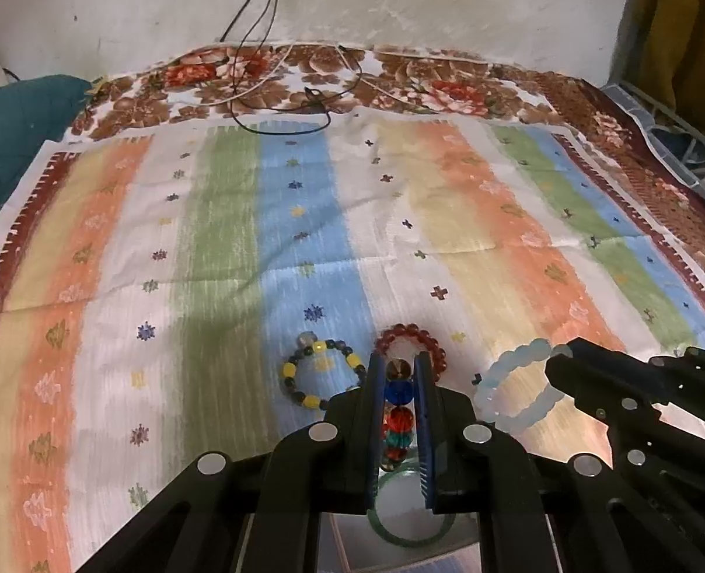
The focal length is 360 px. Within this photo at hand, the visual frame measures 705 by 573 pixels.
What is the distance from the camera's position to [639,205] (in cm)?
62.9

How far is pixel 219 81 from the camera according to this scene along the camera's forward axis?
71.9cm

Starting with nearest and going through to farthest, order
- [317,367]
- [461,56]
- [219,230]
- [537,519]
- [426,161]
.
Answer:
[537,519] → [317,367] → [219,230] → [426,161] → [461,56]

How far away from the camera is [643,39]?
2.278 feet

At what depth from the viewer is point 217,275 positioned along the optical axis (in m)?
0.396

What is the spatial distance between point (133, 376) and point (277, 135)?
0.479m

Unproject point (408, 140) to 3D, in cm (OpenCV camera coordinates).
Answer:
(10.2, -27.8, 63.6)

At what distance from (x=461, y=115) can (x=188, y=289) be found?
0.695m

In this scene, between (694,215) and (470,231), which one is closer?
(470,231)

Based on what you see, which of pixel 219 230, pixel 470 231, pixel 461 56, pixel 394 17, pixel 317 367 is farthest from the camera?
pixel 461 56

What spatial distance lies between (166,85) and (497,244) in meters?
0.827

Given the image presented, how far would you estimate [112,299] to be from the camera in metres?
0.353

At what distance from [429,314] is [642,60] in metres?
1.209

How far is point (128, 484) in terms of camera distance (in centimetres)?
23.1

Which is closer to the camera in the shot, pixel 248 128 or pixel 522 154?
pixel 248 128

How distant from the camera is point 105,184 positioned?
0.490 metres

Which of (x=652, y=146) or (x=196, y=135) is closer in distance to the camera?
(x=196, y=135)

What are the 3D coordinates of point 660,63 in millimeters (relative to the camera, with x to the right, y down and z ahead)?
(949, -720, 647)

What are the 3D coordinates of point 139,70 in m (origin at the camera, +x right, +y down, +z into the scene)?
(-0.595, -0.562, 0.710)

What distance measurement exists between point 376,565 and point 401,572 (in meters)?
0.021

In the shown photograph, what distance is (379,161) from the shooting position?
572 mm

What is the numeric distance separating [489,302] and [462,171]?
0.295 meters

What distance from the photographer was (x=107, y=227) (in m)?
0.428
